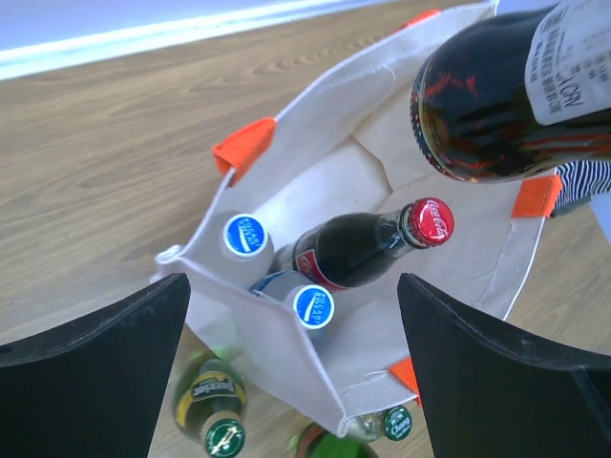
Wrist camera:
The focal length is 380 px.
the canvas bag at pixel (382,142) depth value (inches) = 18.8
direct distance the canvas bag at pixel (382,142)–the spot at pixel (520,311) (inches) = 13.8
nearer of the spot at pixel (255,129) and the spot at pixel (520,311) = spot at pixel (255,129)
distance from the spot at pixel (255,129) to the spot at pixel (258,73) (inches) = 13.6
